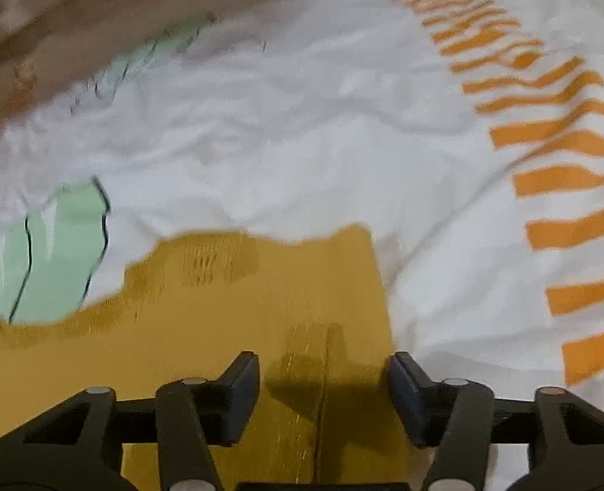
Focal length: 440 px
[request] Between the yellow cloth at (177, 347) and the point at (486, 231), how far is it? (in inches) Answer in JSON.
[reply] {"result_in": 5.5}
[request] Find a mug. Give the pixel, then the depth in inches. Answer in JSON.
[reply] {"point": null, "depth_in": null}
